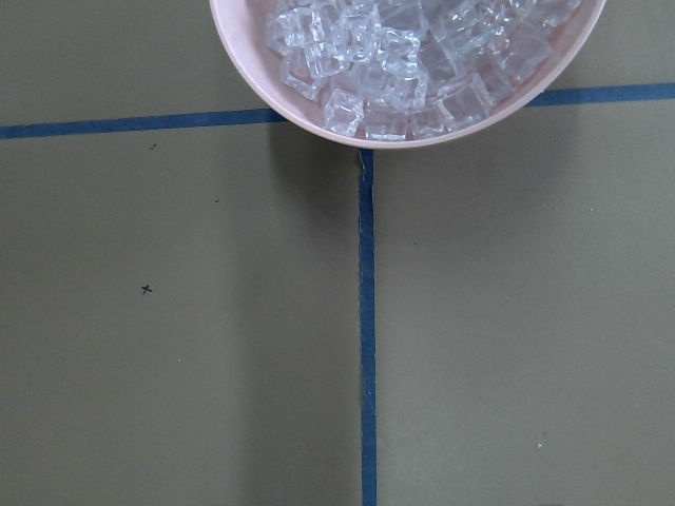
- larger camera distance the surface at (658, 323) or the surface at (205, 469): The surface at (205, 469).
- the surface at (157, 157) range from camera: 14.5 inches.
- the surface at (522, 30) distance from viewpoint: 10.6 inches.
